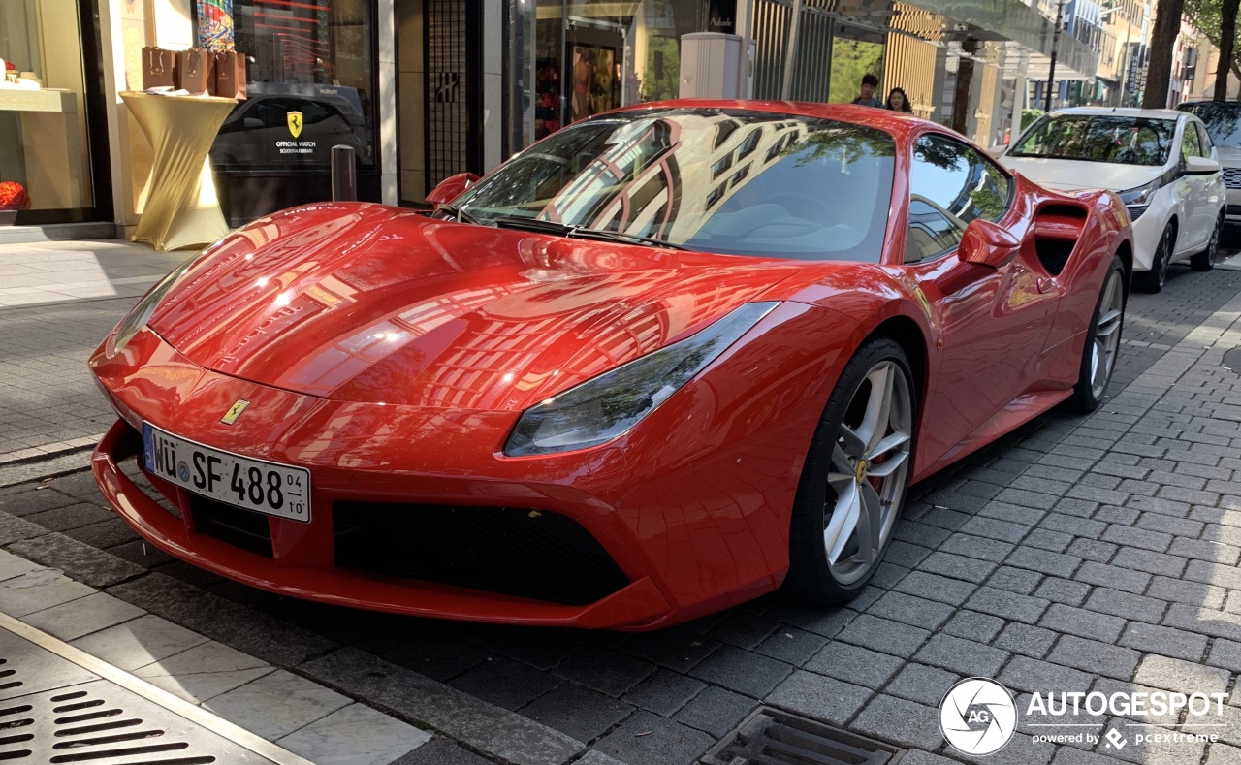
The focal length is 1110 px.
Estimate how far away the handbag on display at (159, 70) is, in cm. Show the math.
Edges: (149, 46), (149, 89)
Physical size ≈ 35.6 cm
Size in the image = 89 − 46 = 43 px
Distance from the camera = focal length × physical size ÷ size in the image = 1110 × 35.6 ÷ 43 = 919.0 cm
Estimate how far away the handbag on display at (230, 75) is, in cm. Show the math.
Edges: (230, 50), (231, 97)
Physical size ≈ 39.5 cm
Size in the image = √((231 − 230)² + (97 − 50)²) = 47 px
Distance from the camera = focal length × physical size ÷ size in the image = 1110 × 39.5 ÷ 47 = 932.9 cm
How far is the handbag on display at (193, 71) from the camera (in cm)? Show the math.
Edges: (195, 48), (195, 95)
Physical size ≈ 38.8 cm
Size in the image = 95 − 48 = 47 px
Distance from the camera = focal length × physical size ÷ size in the image = 1110 × 38.8 ÷ 47 = 916.3 cm
